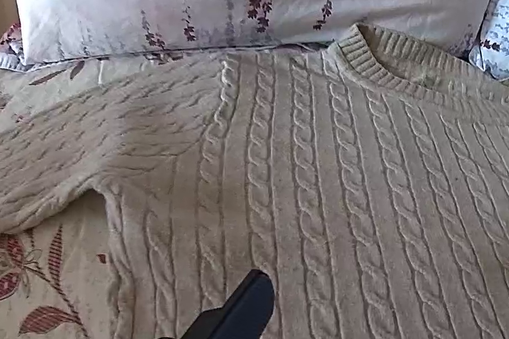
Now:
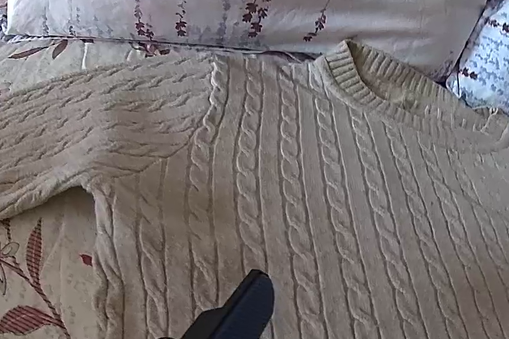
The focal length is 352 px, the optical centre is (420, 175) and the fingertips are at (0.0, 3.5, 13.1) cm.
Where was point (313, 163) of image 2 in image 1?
[327, 148]
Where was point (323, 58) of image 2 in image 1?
[336, 44]
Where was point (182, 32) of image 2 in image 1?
[191, 37]
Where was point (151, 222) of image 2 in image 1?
[159, 217]
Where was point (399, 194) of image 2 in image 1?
[420, 172]
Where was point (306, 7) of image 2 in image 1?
out of view
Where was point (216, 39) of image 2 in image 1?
[226, 39]
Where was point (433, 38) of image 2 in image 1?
[448, 12]
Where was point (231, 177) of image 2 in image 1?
[242, 168]
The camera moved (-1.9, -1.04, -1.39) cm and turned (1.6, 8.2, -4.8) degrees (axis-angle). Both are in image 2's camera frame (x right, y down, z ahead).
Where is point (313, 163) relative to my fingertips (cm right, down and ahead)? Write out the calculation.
Match in image 1: (327, 148)
Lens distortion: small
Without the rotation = (327, 148) rotated by (-1.6, -8.2, 4.8) degrees = (273, 147)
Shift in x = 273 - 313 = -40 px
Pixels from centre = 273 - 420 = -147 px
Depth = (focal length * move right - pixels from centre * move ahead) / shift = (352 * (-1.9) - (-147) * (-1.39)) / (-40) = (-668.8 - 204.33) / (-40) = -873.13 / (-40) = 21.8 cm
Right of the camera ~ -6.9 cm
Down from the camera ~ -0.8 cm
Offset = (right, down, depth) - fingertips = (-6.9, -0.8, 21.8) - (0.0, 3.5, 13.1) = (-6.9, -4.3, 8.7) cm
Between the fingers? no
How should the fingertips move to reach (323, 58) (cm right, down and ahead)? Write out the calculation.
Match in image 1: (336, 44)
Lens distortion: large, but it mostly cancels out here
Without the rotation = (336, 44) rotated by (-1.6, -8.2, 4.8) degrees = (293, 41)
Shift in x = 293 - 323 = -30 px
Pixels from centre = 293 - 420 = -127 px
Depth = (focal length * move right - pixels from centre * move ahead) / shift = (352 * (-1.9) - (-127) * (-1.39)) / (-30) = (-668.8 - 176.53) / (-30) = -845.33 / (-30) = 28.2 cm
Right of the camera ~ -8.3 cm
Down from the camera ~ -10.1 cm
Offset = (right, down, depth) - fingertips = (-8.3, -10.1, 28.2) - (0.0, 3.5, 13.1) = (-8.3, -13.6, 15.1) cm
Between the fingers? no
